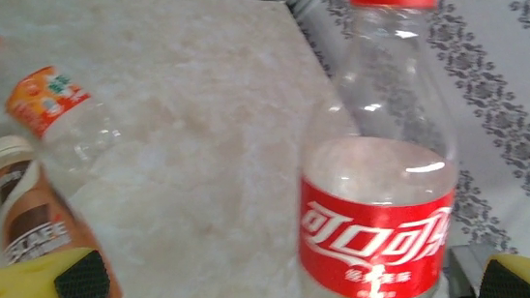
If this photo were placed immediately to the right of another photo, would the brown bottle at (36, 225) be closer to the join than to this photo's outer edge?
Answer: Yes.
Because of the brown bottle at (36, 225), which side of the frame is the risky lane, right or left?
Answer: Left.
Sliding the orange-label bottle at (53, 105) straight sideways out of the frame, which way is the shorter trip, right or left?
Answer: Left.
When a scanner sweeps this picture from top to bottom, does it reach the orange-label bottle at (53, 105) earlier than the brown bottle at (36, 225)?
Answer: Yes.
